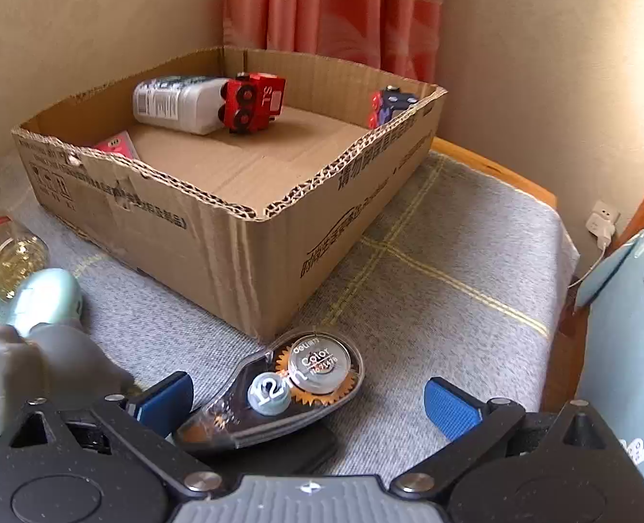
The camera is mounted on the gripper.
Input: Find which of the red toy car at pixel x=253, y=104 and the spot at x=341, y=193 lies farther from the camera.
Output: The red toy car at pixel x=253, y=104.
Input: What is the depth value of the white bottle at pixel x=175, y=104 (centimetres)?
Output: 25.4 cm.
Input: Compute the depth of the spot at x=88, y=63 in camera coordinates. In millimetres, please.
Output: 355 mm.
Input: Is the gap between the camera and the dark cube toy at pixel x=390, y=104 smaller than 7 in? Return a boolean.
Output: False
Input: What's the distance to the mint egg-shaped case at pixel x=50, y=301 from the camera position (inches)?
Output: 5.8 in.
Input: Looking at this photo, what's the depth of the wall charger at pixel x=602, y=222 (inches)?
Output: 30.9 in.
